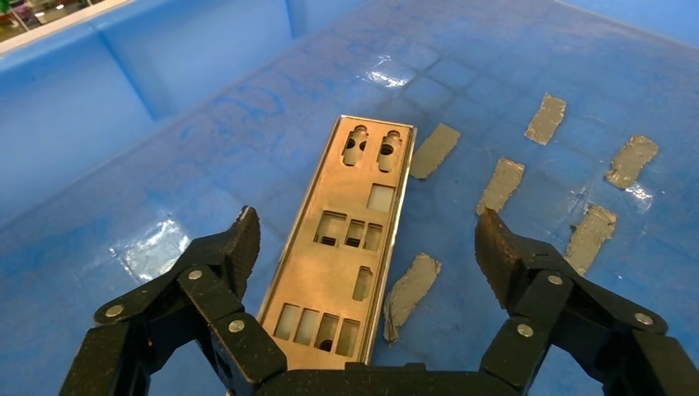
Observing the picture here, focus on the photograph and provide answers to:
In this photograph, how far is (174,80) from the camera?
0.274 m

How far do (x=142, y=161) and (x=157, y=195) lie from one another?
0.039 m

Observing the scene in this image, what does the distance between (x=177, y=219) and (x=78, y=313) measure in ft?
0.242

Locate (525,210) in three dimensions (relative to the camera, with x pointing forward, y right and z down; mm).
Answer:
(220, 108, 5)

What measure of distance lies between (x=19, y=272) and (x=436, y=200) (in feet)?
0.870

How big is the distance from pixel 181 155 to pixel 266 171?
7.0 cm

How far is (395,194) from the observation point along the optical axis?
0.201m

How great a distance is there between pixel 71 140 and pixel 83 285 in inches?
4.20

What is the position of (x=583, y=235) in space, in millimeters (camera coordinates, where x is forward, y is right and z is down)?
(207, 135, 19)

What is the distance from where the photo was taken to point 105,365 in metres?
0.078

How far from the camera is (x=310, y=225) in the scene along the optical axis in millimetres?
196

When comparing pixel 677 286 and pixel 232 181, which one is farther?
pixel 232 181

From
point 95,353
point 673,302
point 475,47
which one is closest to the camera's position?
point 95,353

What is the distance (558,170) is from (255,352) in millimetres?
226

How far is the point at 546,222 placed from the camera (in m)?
0.215

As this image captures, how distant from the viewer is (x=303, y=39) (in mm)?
332

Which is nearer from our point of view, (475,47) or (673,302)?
(673,302)

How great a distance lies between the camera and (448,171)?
0.240 m

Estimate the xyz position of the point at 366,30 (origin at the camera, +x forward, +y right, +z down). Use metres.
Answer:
(0.338, 0.015, -0.163)

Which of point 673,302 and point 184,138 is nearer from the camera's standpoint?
point 673,302

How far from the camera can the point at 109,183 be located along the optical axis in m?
0.257

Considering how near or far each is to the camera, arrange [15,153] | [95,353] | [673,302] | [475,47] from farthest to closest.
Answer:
[475,47] > [15,153] > [673,302] > [95,353]

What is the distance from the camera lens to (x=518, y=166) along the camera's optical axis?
9.31 inches
